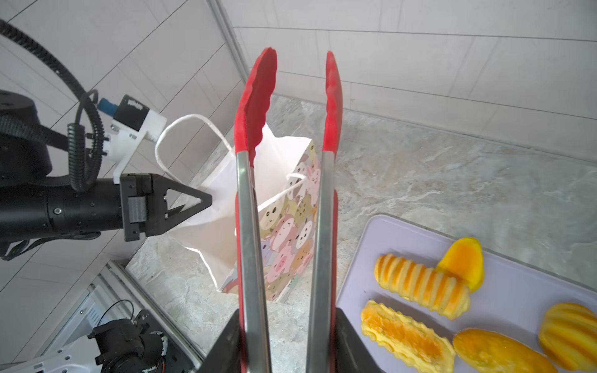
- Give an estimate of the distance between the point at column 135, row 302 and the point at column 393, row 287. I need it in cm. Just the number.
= 62.3
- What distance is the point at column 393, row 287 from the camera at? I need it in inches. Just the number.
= 15.2
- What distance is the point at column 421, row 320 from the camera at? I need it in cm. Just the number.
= 38.4
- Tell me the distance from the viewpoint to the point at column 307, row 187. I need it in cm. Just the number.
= 31.1
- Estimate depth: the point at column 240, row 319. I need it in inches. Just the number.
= 3.0
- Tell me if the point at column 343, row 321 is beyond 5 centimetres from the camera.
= yes
